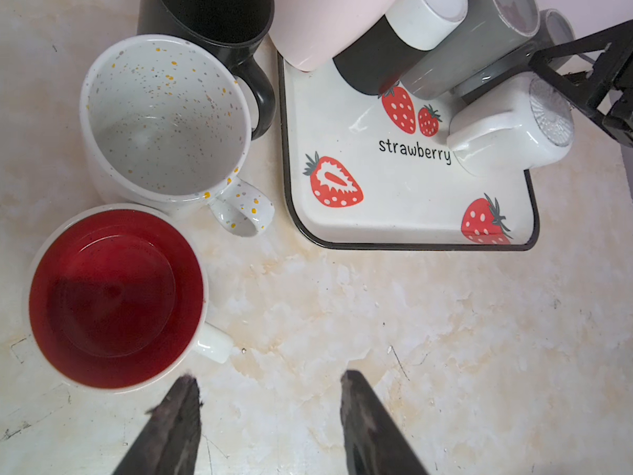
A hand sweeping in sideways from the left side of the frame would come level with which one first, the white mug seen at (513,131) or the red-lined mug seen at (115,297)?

the red-lined mug

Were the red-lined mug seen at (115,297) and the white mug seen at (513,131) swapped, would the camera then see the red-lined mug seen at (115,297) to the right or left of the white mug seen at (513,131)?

right

